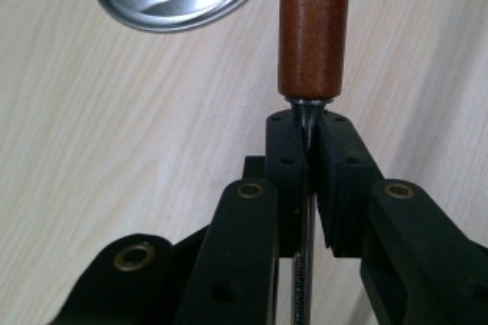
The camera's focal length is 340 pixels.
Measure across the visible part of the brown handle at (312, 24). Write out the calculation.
Physical size ≈ 1.8 cm
Endpoints: (281, 24), (345, 26)
Size in pixels = √((345 − 281)² + (26 − 24)²) = 64 px
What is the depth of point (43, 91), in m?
0.228
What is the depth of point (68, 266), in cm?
19.6
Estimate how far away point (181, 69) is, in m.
0.212
